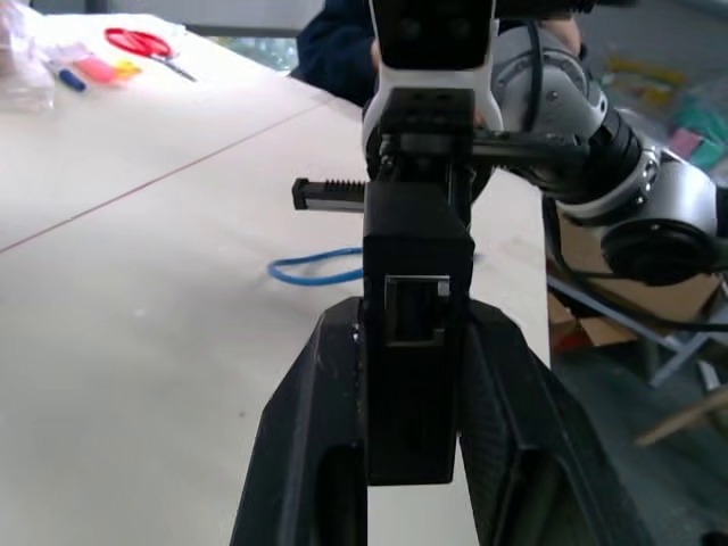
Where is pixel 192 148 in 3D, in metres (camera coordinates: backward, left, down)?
(-0.466, 0.178, -0.134)

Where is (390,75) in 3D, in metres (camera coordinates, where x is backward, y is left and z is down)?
(-0.170, -0.010, -0.077)

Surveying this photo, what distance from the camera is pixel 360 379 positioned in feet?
0.23

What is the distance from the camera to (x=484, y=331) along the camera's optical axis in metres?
0.08

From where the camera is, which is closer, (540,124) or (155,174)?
(540,124)

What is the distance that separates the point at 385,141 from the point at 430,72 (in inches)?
1.22

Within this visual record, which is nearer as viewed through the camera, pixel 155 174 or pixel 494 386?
pixel 494 386

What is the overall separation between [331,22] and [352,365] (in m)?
0.88

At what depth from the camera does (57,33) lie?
472 millimetres

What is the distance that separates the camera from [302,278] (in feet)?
1.16

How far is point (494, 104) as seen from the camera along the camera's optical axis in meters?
0.18

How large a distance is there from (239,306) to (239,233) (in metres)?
0.09

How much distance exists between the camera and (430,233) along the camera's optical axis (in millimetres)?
84

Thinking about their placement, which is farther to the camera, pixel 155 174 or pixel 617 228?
pixel 155 174

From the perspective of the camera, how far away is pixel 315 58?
793 mm

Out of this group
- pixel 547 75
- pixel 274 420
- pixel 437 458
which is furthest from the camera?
pixel 547 75

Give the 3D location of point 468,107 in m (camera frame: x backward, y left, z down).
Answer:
(-0.163, -0.038, -0.062)

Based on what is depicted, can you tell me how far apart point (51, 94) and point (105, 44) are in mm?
212

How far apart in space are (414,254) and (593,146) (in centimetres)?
22.8

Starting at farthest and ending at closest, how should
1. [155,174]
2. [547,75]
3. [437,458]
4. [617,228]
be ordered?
[155,174] → [617,228] → [547,75] → [437,458]

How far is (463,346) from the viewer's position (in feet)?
0.28

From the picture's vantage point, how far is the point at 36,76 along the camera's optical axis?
1.472 feet

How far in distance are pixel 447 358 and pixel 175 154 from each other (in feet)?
1.44
